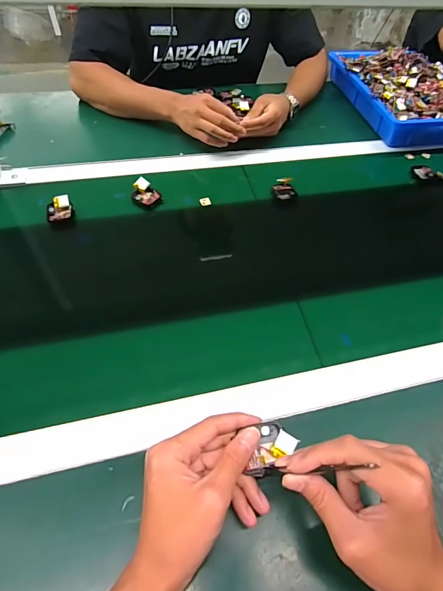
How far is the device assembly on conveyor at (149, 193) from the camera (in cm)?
60.1
